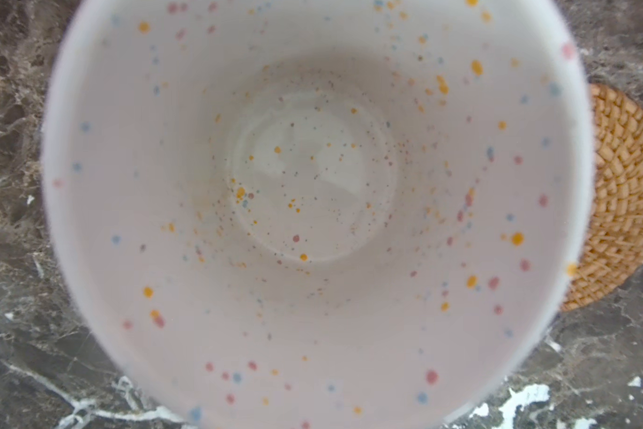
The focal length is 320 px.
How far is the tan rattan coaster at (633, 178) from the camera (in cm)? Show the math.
Actual size ≈ 8.7 cm
Edges: (610, 290), (635, 102)
Size in pixels = sqrt((635 - 610)^2 + (290 - 102)^2) = 190 px
Distance = focal length * actual size / size in pixels = 320 * 8.7 / 190 = 14.7 cm
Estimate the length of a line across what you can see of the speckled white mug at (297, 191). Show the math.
Actual size ≈ 8.8 cm
Edges: (44, 191), (591, 191)
Size in pixels = 591 - 44 = 547 px
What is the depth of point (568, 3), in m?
0.140
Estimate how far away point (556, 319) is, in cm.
17.0
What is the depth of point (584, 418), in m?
0.182
